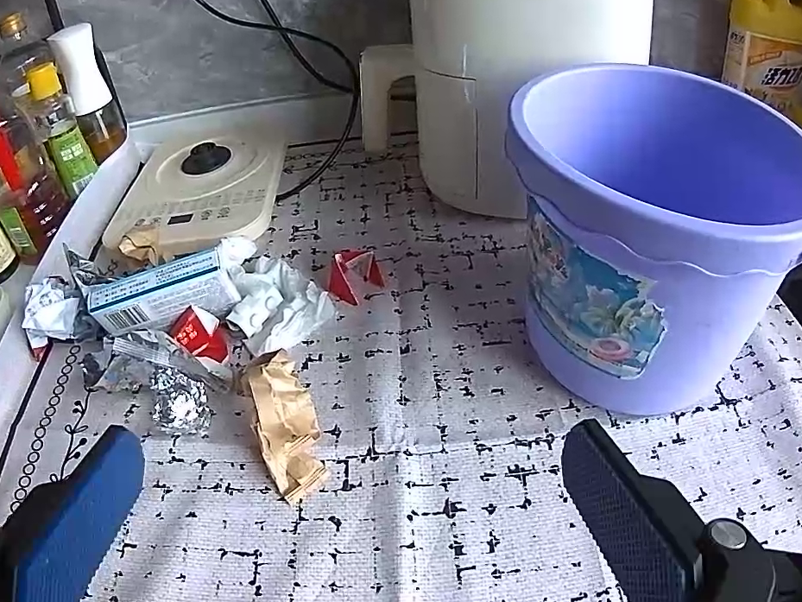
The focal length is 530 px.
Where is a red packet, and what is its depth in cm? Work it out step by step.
Location: (348, 260)
Edges: (327, 289), (376, 261)
Apparent size = √((376 - 327)² + (289 - 261)²) = 56 px
Real size ≈ 4.6 cm
Depth = focal length × real size / apparent size = 530 × 4.6 / 56 = 43.5 cm
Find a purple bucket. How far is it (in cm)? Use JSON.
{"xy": [678, 198], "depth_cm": 32.8}
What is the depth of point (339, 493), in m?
0.291
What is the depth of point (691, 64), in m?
0.546
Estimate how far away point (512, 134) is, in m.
0.252
